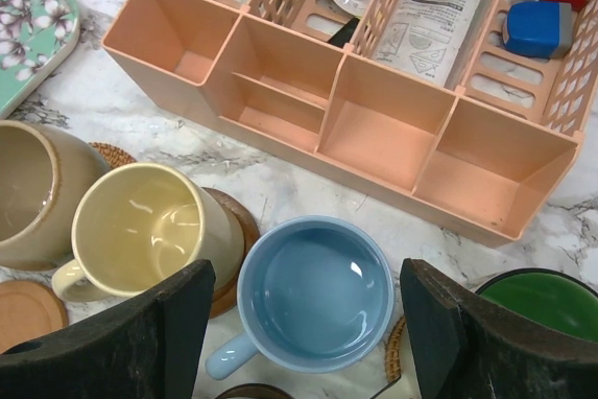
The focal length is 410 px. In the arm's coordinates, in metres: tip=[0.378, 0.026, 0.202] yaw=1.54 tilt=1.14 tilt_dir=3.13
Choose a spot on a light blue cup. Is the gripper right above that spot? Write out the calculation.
Light blue cup: at (315, 284)
Where the gripper would land: (322, 297)
Gap right in the image ~ -0.005 m
Gap up in the image ~ 0.010 m
Image right, in the arm's axes = (cos(yaw), sin(yaw)) = (cos(1.54), sin(1.54)) = (0.031, 1.000)
Image up, in the arm's axes = (-sin(yaw), cos(yaw)) = (-1.000, 0.031)
Move = gap right * image right + gap up * image up = -0.005 * (0.031, 1.000) + 0.010 * (-1.000, 0.031) = (-0.010, -0.005) m
New position = tip + move = (0.378, 0.026) + (-0.010, -0.005) = (0.368, 0.021) m
Distance to move = sqrt((-0.010)**2 + (-0.005)**2) = 0.011 m
Lined up (within 0.02 m)? 0.011 < 0.02, so yes
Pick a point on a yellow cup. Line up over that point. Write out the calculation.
Yellow cup: at (146, 221)
Where the gripper would land: (322, 297)
Gap right in the image ~ -0.130 m
Gap up in the image ~ 0.054 m
Image right, in the arm's axes = (cos(yaw), sin(yaw)) = (cos(1.54), sin(1.54)) = (0.031, 1.000)
Image up, in the arm's axes = (-sin(yaw), cos(yaw)) = (-1.000, 0.031)
Move = gap right * image right + gap up * image up = -0.130 * (0.031, 1.000) + 0.054 * (-1.000, 0.031) = (-0.058, -0.128) m
New position = tip + move = (0.378, 0.026) + (-0.058, -0.128) = (0.320, -0.102) m
Distance to move = sqrt((-0.058)**2 + (-0.128)**2) = 0.141 m
Already lined up (within 0.02 m)? 0.141 >= 0.02, so no
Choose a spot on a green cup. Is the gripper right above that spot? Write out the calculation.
Green cup: at (547, 297)
Where the gripper would land: (322, 297)
Gap right in the image ~ 0.136 m
Gap up in the image ~ -0.006 m
Image right, in the arm's axes = (cos(yaw), sin(yaw)) = (cos(1.54), sin(1.54)) = (0.031, 1.000)
Image up, in the arm's axes = (-sin(yaw), cos(yaw)) = (-1.000, 0.031)
Move = gap right * image right + gap up * image up = 0.136 * (0.031, 1.000) + (-0.006) * (-1.000, 0.031) = (0.010, 0.136) m
New position = tip + move = (0.378, 0.026) + (0.010, 0.136) = (0.388, 0.162) m
Distance to move = sqrt(0.010**2 + 0.136**2) = 0.136 m
Lined up (within 0.02 m)? 0.136 >= 0.02, so no
